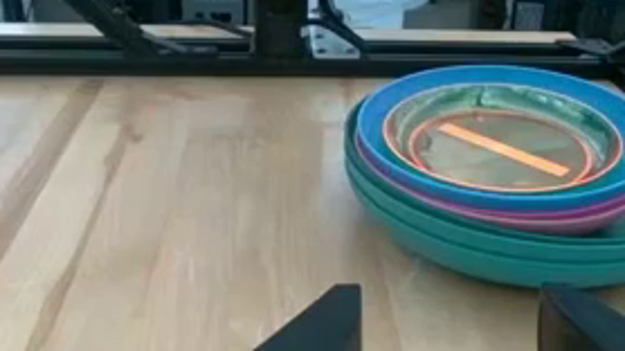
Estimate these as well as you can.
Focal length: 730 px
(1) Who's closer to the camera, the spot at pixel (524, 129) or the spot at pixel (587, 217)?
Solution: The spot at pixel (587, 217).
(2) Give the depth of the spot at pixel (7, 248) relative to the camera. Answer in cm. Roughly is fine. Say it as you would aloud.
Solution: Forty-seven centimetres.
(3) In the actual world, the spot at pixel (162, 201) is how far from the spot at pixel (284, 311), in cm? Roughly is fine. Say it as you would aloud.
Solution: Fifteen centimetres.
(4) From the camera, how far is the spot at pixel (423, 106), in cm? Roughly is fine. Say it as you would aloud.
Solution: Fifty-one centimetres.
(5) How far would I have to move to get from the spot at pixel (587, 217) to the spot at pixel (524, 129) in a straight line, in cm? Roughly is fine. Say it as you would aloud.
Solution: Twelve centimetres.
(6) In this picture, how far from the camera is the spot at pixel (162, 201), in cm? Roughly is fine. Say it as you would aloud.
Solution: Fifty-three centimetres.
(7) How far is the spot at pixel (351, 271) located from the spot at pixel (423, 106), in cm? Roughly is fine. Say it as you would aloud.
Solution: Thirteen centimetres.
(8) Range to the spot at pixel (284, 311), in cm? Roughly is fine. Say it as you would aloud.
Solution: Forty-two centimetres.
